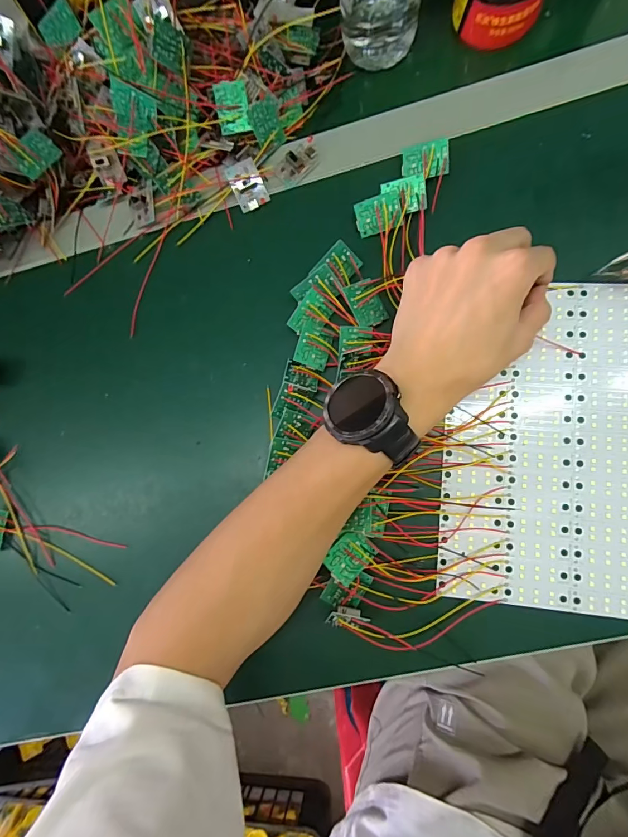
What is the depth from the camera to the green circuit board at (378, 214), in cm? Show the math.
Opposite edges: (355, 221), (402, 210)
True span across the line of sight ≈ 3.9 cm
Apparent span = √((402 − 355)² + (221 − 210)²) = 48 px
Focal length ≈ 400 px
Distance = focal length × true span / apparent span = 400 × 3.9 / 48 = 32.5 cm
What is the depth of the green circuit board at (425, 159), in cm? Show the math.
Opposite edges: (402, 159), (449, 159)
True span across the line of sight ≈ 3.8 cm
Apparent span = 449 − 402 = 47 px
Distance = focal length × true span / apparent span = 400 × 3.8 / 47 = 32.3 cm
